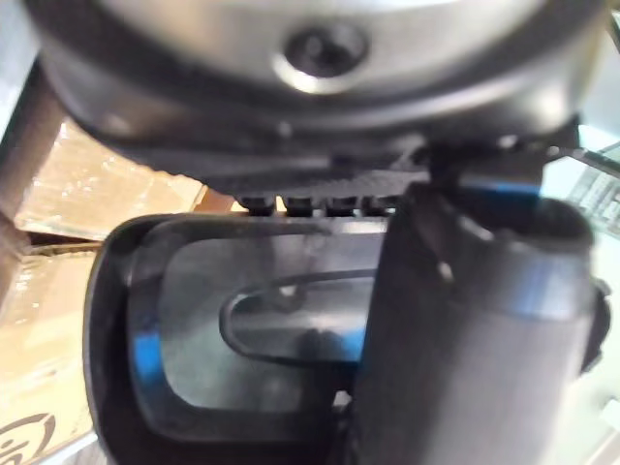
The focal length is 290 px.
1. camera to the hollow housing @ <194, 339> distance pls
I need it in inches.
4.1 in
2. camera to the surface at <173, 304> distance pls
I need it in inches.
4.1 in
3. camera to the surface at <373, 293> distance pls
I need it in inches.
2.5 in
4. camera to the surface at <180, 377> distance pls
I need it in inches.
4.1 in
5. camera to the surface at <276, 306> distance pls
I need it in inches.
4.0 in
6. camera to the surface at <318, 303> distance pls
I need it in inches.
3.9 in
